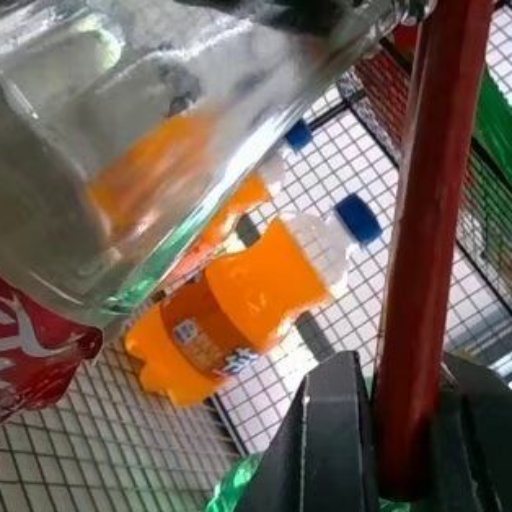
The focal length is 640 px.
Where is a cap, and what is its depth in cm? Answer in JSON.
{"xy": [359, 222], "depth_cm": 36.3}
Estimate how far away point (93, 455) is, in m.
0.278
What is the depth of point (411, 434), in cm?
7.7
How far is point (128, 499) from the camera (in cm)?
28.3
